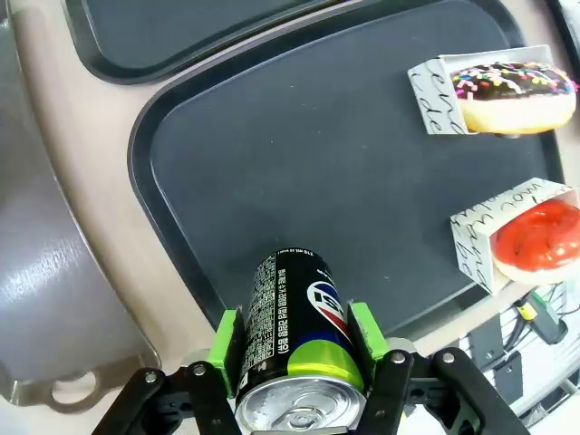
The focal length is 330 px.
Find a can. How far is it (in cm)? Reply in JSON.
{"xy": [301, 380], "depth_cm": 9.2}
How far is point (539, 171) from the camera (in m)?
0.25
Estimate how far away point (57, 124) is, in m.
0.20
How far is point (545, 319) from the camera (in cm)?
44.1
